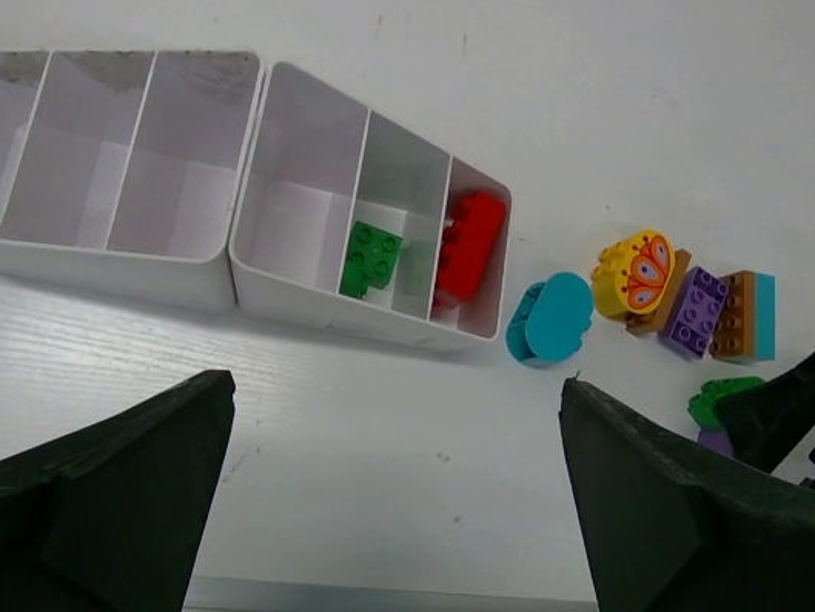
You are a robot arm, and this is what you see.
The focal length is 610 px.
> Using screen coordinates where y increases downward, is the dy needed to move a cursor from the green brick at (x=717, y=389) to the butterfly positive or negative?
Negative.
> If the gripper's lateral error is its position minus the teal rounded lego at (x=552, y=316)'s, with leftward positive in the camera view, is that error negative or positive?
Positive.
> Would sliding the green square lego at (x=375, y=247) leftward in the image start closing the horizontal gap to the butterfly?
No.
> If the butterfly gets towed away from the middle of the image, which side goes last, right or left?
Left.
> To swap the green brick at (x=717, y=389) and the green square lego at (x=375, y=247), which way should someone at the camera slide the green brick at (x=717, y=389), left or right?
Left.
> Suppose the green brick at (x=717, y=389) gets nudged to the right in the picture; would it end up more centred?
No.
